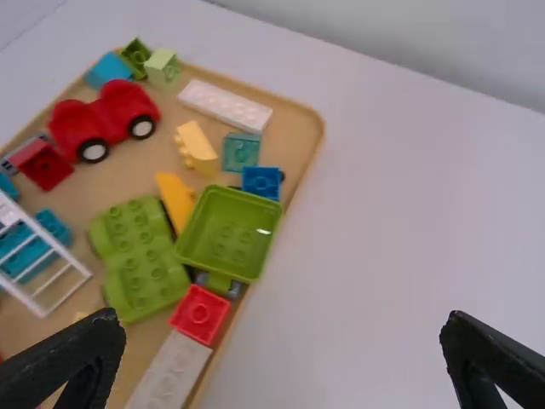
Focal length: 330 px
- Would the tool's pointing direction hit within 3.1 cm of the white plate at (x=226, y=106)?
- no
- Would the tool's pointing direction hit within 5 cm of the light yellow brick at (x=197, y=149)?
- no
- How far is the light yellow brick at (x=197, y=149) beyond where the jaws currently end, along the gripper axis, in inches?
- ~8.5 in
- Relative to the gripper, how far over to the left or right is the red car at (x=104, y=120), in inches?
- left by 6.6 in
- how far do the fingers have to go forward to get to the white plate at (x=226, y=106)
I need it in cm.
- ~28.7 cm
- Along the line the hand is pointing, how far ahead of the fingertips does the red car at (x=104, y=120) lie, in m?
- ~0.250 m
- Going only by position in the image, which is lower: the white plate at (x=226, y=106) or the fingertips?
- the fingertips
